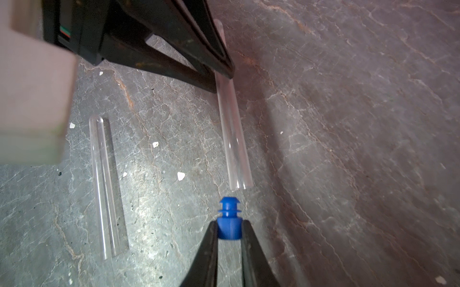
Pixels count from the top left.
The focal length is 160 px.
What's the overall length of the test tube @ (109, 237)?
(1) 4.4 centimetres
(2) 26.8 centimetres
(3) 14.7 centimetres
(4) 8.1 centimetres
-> (3) 14.7 centimetres
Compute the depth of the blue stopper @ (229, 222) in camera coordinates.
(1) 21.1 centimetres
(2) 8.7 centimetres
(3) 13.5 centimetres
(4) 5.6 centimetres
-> (2) 8.7 centimetres
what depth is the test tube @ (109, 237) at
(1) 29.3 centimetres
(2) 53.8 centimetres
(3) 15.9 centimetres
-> (3) 15.9 centimetres
